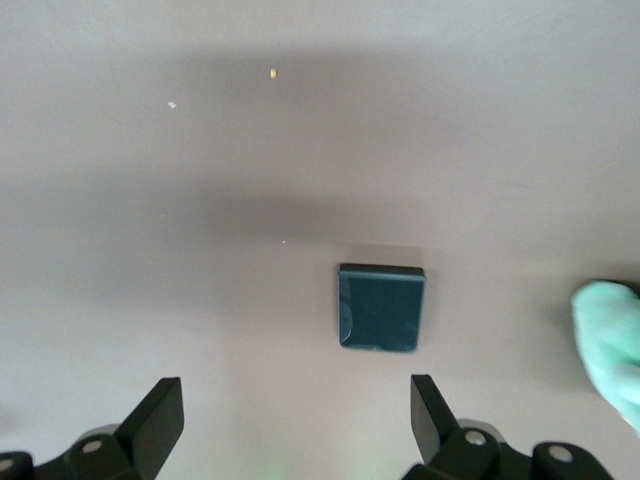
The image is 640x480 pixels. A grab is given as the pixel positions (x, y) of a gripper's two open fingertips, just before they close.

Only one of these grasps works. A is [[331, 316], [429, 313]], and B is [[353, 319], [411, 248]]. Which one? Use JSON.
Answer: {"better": "A", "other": "finger_hits_object"}

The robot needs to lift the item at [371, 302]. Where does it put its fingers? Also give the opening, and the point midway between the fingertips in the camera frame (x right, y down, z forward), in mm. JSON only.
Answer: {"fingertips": [[329, 304], [431, 311]], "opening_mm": 90, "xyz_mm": [51, 59, 344]}

